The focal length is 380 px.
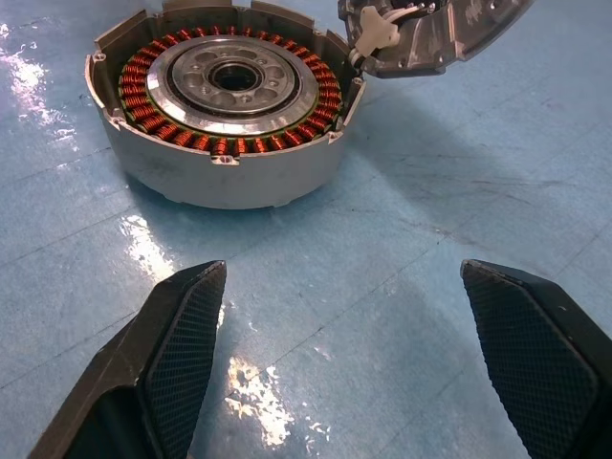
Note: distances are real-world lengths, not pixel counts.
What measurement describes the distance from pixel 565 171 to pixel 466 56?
111 mm

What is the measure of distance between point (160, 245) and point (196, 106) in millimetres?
50

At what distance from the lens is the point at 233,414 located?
0.345 ft

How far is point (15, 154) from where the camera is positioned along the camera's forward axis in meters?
0.14

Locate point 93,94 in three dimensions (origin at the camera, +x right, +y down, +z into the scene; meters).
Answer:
(-0.064, -0.042, 0.114)

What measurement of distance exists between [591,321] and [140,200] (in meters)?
0.14

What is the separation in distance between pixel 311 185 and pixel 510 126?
131mm

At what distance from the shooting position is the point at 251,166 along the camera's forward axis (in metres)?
0.12

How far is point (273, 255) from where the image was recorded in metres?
0.13

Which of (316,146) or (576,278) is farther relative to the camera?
(576,278)

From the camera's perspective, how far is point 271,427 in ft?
0.34

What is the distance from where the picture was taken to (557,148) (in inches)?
7.70

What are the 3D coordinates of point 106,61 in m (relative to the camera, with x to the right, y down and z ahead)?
(-0.069, -0.059, 0.131)

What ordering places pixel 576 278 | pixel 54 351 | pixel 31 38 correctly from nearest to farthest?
pixel 54 351
pixel 576 278
pixel 31 38

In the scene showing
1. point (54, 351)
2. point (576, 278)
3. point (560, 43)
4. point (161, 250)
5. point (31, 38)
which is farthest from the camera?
point (560, 43)

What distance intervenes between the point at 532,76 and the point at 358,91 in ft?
0.52

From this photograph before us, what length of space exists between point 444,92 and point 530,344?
169 millimetres

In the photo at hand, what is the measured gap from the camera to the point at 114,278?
121 mm

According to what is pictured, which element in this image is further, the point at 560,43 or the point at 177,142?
the point at 560,43

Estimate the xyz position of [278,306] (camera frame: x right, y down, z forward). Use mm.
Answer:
(-8, 25, 124)

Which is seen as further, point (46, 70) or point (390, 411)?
point (46, 70)

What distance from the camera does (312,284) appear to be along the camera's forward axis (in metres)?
0.13

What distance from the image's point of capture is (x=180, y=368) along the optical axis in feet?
0.23
